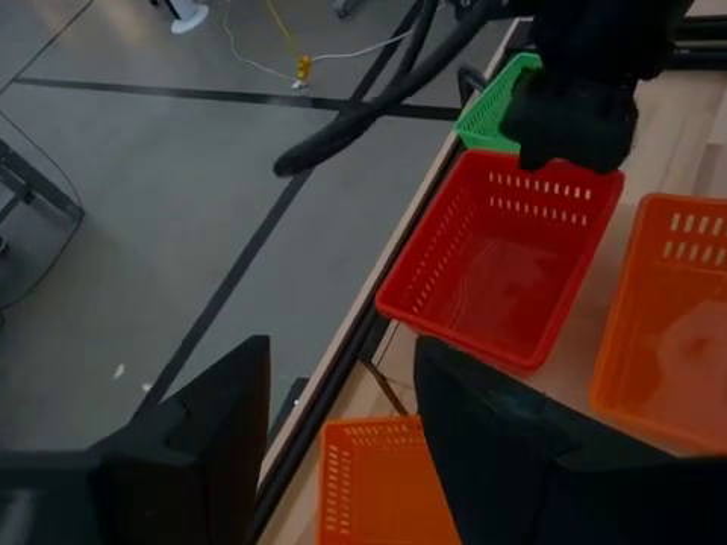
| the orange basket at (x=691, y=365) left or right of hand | right |
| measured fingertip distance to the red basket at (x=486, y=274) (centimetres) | 30.1 |
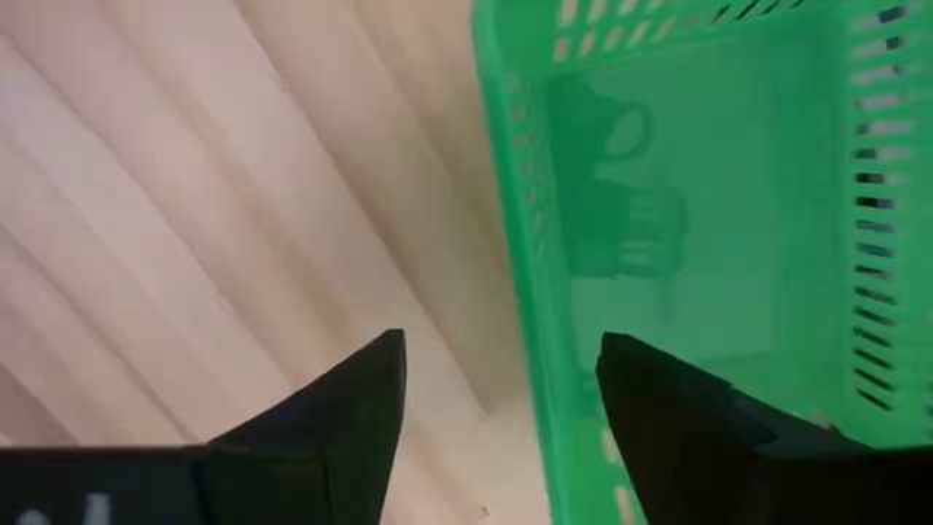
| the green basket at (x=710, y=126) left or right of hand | right |
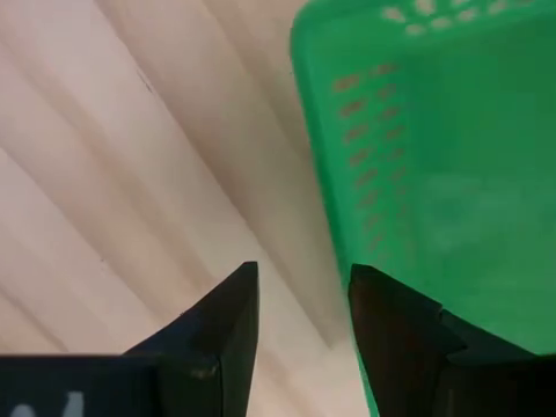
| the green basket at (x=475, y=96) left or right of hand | right |
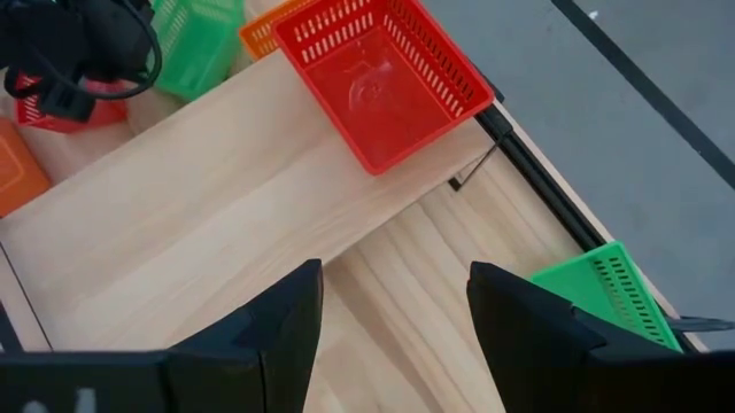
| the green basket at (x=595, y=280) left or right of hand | right |
